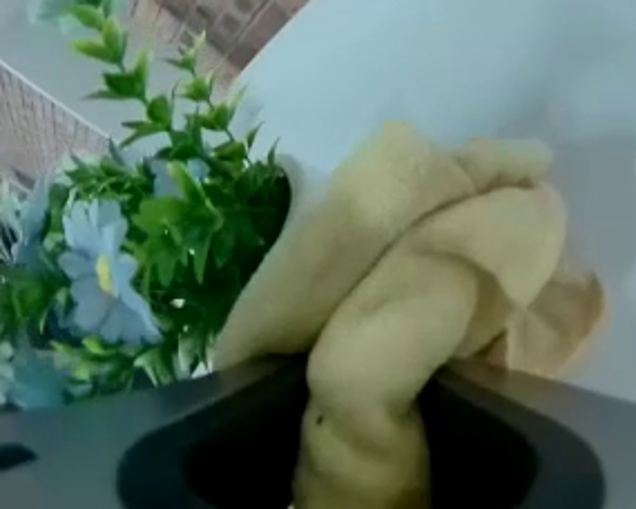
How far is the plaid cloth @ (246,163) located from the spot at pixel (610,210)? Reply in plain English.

The camera can't see the plaid cloth from here.

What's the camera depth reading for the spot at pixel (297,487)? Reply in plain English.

Close to 0.103 m.

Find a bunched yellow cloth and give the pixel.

(405,293)

